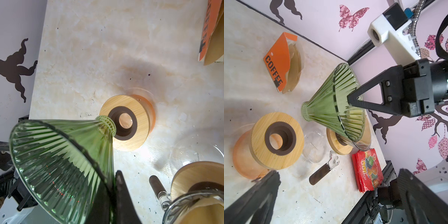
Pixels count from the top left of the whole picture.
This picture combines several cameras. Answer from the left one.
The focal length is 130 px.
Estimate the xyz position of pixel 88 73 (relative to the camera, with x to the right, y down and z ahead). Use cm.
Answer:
(-7.3, -10.9, 37.6)

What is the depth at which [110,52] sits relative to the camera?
333 mm

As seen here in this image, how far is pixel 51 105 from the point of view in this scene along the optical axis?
0.47 meters

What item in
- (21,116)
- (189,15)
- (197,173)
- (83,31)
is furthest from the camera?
(21,116)

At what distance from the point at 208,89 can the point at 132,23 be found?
0.720 feet

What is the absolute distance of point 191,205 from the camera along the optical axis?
0.12 m

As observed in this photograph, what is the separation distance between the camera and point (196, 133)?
0.876 ft

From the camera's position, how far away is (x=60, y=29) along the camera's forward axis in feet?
1.33

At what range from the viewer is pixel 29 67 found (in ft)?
1.73

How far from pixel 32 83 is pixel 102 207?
0.64 m

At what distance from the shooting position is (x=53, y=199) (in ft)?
0.38

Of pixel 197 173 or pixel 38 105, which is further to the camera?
pixel 38 105

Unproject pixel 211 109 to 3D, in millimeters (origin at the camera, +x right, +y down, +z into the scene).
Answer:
(198, -5, 249)

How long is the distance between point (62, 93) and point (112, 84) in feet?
0.64

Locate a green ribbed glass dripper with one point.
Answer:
(63, 161)

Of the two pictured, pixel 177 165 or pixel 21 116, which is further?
pixel 21 116

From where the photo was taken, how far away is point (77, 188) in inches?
4.76

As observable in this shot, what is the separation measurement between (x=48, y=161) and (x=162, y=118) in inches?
9.83

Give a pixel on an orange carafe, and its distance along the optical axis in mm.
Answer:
(127, 122), 248 mm
